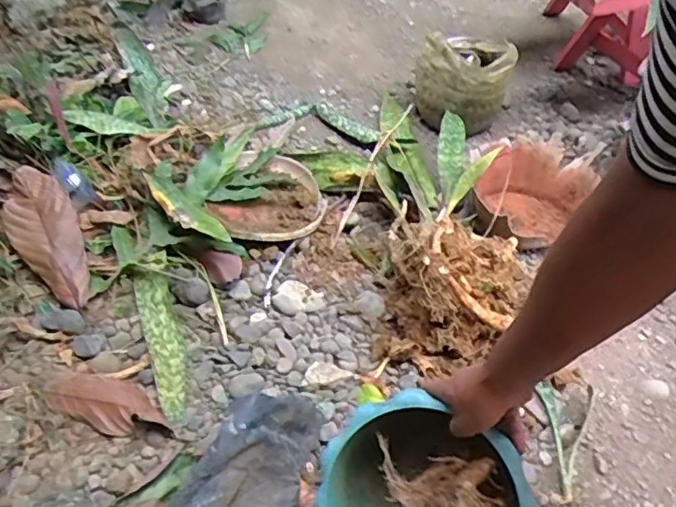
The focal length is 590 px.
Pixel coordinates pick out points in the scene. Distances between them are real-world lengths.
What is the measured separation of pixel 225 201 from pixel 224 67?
23.62 inches

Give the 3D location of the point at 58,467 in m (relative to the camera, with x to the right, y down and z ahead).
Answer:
(-0.369, 0.282, 0.774)

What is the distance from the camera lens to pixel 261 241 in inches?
39.90

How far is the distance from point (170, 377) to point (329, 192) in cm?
48.8

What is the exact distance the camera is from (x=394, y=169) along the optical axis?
1.159 m

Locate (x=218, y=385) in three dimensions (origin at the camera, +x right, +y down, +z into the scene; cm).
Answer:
(-17.4, 19.2, 85.4)

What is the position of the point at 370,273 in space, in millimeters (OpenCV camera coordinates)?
(59, 36, 1039)

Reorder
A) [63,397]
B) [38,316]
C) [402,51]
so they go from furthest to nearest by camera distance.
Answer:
[402,51] → [38,316] → [63,397]

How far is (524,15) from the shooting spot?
5.391 feet

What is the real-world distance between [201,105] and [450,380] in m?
1.053

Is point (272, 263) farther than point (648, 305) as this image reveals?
Yes

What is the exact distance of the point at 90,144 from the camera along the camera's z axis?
117.2cm

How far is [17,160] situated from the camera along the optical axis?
1248 millimetres

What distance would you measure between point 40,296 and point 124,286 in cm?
13.2

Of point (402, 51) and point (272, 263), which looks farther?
point (402, 51)

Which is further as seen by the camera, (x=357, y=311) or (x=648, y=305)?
(x=357, y=311)

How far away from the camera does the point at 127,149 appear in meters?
1.173

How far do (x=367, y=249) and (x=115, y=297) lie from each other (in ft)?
1.445

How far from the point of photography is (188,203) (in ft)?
3.386

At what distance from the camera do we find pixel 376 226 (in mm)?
1128

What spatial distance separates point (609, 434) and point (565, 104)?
2.886ft

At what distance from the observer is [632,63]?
1513 mm

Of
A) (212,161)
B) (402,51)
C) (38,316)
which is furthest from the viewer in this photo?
(402,51)
